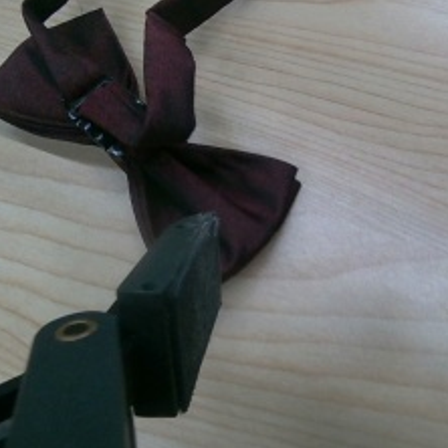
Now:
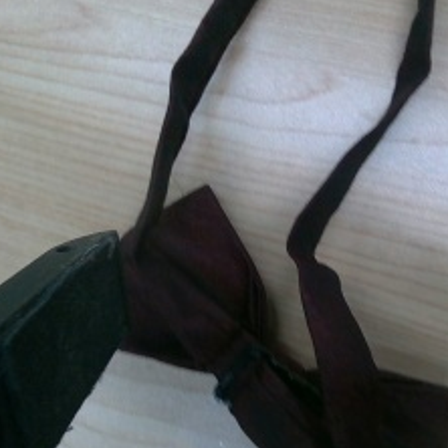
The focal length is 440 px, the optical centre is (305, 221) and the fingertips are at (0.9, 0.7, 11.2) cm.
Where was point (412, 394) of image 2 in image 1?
[253, 168]
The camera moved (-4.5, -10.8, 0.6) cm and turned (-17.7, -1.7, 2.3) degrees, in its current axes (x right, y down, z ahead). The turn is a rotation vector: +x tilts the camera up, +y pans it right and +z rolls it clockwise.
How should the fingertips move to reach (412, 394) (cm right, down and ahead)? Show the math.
Match in image 1: (253, 168)
Lens distortion: small
Corrected for the turn = (253, 168) rotated by (17.7, 1.7, -2.3) degrees = (257, 22)
Disparity in y = 22 - 394 = -372 px
Pixels from centre = 22 - 221 = -199 px
Depth = (focal length * move down - pixels from centre * move ahead) / disparity = (440 * (-10.8) - (-199) * 0.6) / (-372) = (-4752 - (-119.4)) / (-372) = -4632.6 / (-372) = 12.5 cm
Right of the camera = (x - centre x) * depth / focal length = (412 - 305) * 12.5 / 440 = 3.0 cm
Down from the camera = (y - centre y) * depth / focal length = (394 - 221) * 12.5 / 440 = 4.9 cm
From the fingertips = (right, down, depth) - fingertips = (3.0, 4.9, 12.5) - (0.9, 0.7, 11.2) = (2.1, 4.2, 1.3) cm
Between the fingers? no
